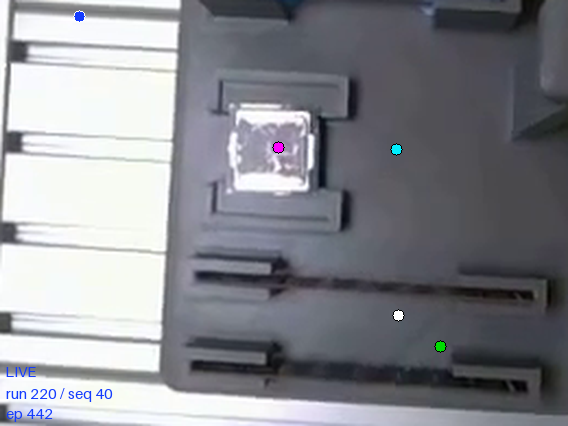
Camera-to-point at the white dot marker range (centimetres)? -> 36.1 cm
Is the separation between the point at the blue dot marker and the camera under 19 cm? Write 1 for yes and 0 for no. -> 0
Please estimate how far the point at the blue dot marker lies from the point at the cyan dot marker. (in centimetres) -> 14.9 cm
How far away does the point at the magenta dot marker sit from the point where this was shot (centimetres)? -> 35.6 cm
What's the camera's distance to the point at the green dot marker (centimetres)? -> 35.8 cm
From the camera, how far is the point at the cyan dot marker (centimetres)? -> 36.1 cm
